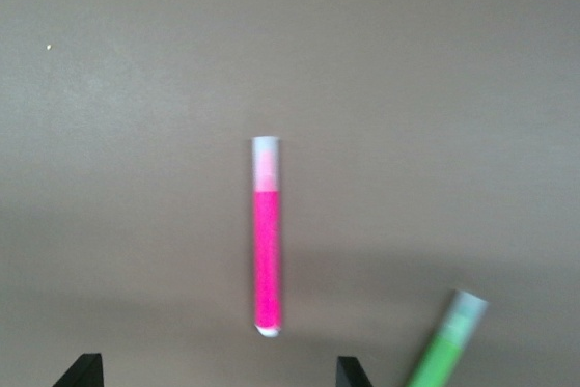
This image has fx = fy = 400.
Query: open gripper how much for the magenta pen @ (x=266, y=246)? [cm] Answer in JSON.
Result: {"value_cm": 1.9}
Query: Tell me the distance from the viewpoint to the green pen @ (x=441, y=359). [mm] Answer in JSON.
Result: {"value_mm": 266}
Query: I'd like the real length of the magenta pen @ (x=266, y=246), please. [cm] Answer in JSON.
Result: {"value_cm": 13.2}
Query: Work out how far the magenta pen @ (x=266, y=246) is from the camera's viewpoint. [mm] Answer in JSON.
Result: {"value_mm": 265}
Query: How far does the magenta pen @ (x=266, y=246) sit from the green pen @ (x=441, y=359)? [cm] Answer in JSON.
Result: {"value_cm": 13.9}
